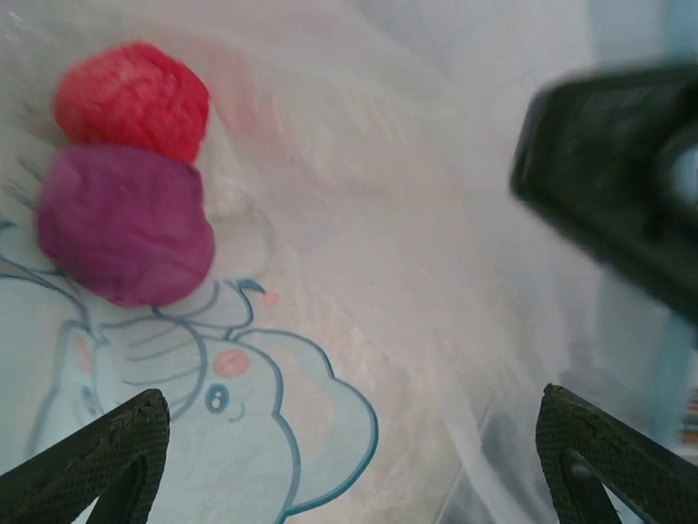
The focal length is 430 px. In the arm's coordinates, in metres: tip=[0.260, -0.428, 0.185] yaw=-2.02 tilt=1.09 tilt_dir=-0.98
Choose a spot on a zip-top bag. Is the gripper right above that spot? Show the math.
Zip-top bag: at (414, 241)
Spot straight below the gripper: (107, 427)
Gap right in the picture ≈ 0.255 m
Gap up in the picture ≈ 0.183 m
Picture right, in the arm's axes = (cos(yaw), sin(yaw)) = (cos(-2.02), sin(-2.02)) = (-0.434, -0.901)
Picture up, in the arm's axes = (-sin(yaw), cos(yaw)) = (0.901, -0.434)
Move = gap right × picture right + gap up × picture up = 0.255 × (-0.434, -0.901) + 0.183 × (0.901, -0.434) = (0.054, -0.309) m
Target = tip + move = (0.260, -0.428) + (0.054, -0.309) = (0.314, -0.737) m
Distance to move = √(0.054² + (-0.309)²) = 0.314 m
Lined up (within 0.02 m)? 0.314 ≥ 0.02, so no
